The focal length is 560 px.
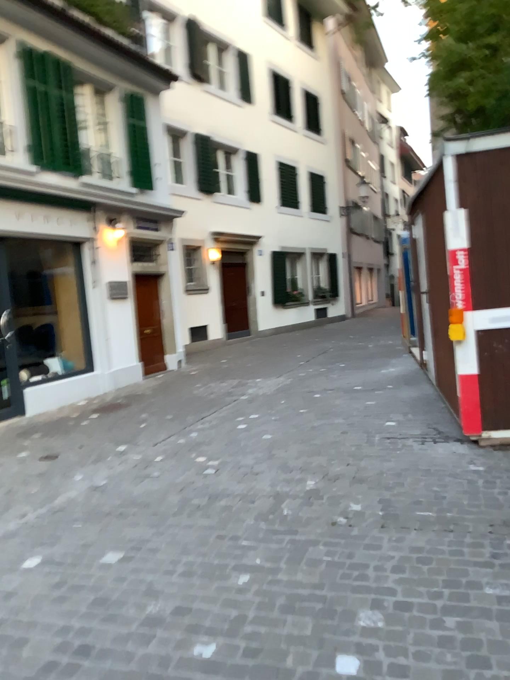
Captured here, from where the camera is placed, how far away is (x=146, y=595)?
2734mm

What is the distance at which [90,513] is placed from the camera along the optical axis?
3.91m

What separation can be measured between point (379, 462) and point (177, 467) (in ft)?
5.43

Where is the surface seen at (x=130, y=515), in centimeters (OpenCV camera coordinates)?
(-83, 122, 378)

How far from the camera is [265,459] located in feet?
15.5

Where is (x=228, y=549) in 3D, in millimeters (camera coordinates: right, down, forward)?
(-140, 1200, 3115)

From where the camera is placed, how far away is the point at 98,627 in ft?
8.23

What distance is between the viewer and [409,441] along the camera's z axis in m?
4.77

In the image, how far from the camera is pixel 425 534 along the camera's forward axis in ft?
9.99

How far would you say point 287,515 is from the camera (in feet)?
11.5

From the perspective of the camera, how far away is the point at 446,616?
229 centimetres

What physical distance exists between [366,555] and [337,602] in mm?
450

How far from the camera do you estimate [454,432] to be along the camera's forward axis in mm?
4832

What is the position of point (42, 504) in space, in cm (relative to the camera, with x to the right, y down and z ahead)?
(-156, 127, 417)

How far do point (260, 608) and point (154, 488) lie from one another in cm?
191
